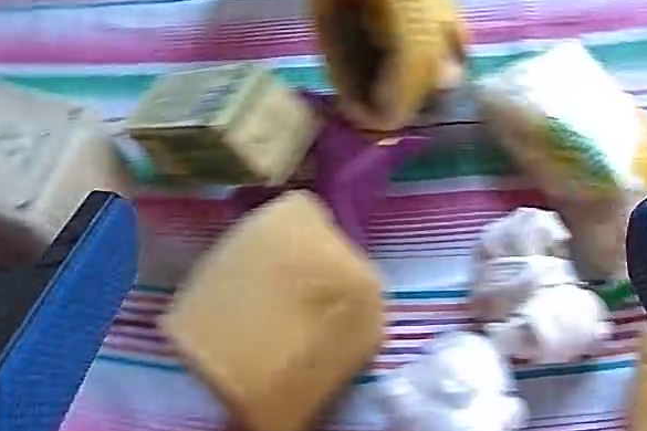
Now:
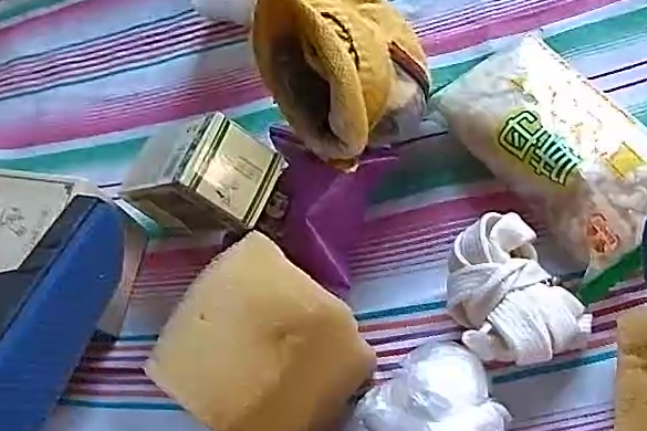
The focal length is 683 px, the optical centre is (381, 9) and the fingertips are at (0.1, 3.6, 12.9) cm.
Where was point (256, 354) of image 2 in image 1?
[287, 320]
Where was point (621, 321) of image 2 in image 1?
[642, 331]
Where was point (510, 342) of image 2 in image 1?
[540, 339]
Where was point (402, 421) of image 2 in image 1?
[425, 407]
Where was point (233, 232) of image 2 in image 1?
[254, 189]
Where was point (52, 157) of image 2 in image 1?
[44, 79]
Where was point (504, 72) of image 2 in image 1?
[546, 72]
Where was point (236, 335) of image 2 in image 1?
[267, 298]
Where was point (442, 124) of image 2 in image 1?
[477, 112]
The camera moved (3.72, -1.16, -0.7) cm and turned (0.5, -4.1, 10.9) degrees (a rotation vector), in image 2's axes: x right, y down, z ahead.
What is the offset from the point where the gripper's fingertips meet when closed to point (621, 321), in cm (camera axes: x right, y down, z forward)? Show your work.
In image 1: (642, 331)
Lens distortion: too large to triangulate
Estimated depth ≈ 17.5 cm
Right of the camera ≈ 7.0 cm
Down from the camera ≈ 9.1 cm
From the fingertips = (right, down, depth) − fingertips = (7.0, 9.1, 17.5) − (0.1, 3.6, 12.9) = (6.9, 5.5, 4.6) cm
Between the fingers? no
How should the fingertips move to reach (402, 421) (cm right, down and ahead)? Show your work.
In image 1: (425, 407)
Lens distortion: too large to triangulate
Estimated depth ≈ 16.3 cm
Right of the camera ≈ 0.6 cm
Down from the camera ≈ 11.3 cm
From the fingertips = (right, down, depth) − fingertips = (0.6, 11.3, 16.3) − (0.1, 3.6, 12.9) = (0.5, 7.7, 3.4) cm
Between the fingers? no
